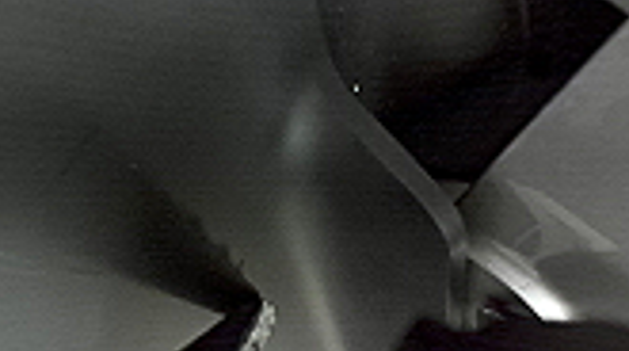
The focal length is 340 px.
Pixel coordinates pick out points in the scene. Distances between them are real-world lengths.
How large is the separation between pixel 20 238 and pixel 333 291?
101 millimetres

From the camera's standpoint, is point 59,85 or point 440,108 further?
point 440,108

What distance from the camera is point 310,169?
118 millimetres

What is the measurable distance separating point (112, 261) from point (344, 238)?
7.4cm

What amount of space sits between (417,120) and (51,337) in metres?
0.18

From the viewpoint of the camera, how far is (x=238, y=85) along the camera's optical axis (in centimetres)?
10.2

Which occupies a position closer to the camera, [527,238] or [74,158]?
[74,158]

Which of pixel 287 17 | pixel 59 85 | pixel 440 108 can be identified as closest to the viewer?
pixel 59 85

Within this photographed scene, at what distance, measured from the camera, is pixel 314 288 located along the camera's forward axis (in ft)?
0.44

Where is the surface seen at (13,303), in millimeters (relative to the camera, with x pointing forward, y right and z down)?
(80, -73, 31)

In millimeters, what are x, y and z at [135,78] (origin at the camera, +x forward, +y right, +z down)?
(86, -46, -25)

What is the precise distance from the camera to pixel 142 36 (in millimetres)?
86

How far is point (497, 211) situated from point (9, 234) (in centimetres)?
14.4

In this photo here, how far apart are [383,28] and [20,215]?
0.521 ft

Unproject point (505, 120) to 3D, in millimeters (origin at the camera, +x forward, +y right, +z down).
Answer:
(174, 96, -28)

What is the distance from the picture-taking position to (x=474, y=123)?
0.581 feet

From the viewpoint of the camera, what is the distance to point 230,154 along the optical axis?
0.10 m

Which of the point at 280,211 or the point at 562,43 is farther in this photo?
the point at 562,43

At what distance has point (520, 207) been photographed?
0.12 metres

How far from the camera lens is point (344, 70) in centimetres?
15.8

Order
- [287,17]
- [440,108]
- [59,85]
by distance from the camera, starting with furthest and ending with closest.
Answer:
1. [440,108]
2. [287,17]
3. [59,85]

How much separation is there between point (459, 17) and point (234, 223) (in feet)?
0.58

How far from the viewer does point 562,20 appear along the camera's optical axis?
0.22 metres
